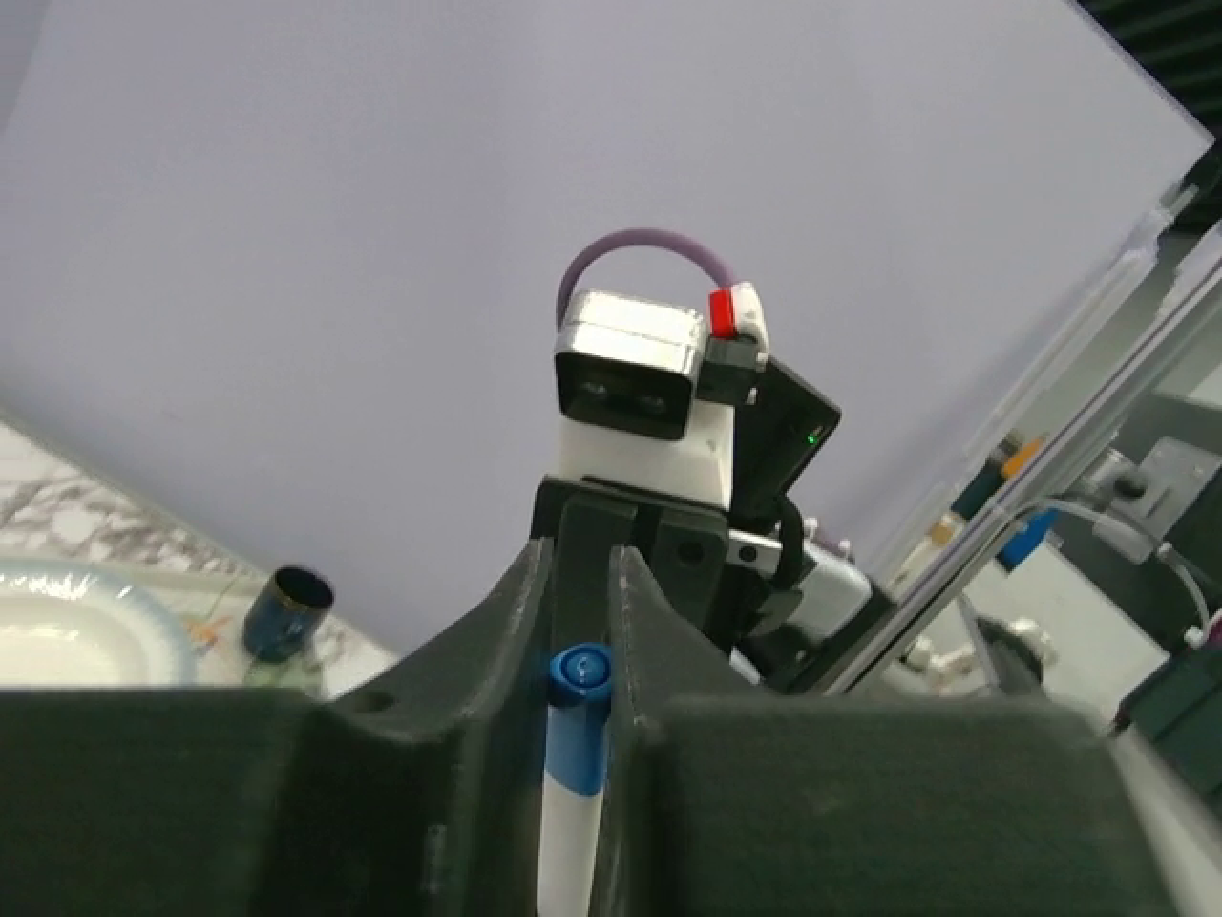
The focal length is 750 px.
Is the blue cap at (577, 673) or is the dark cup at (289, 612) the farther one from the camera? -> The dark cup
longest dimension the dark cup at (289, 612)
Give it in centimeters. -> About 9.7 cm
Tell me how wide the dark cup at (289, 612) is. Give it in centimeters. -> About 6.0 cm
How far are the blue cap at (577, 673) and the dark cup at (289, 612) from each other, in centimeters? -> About 63.8 cm
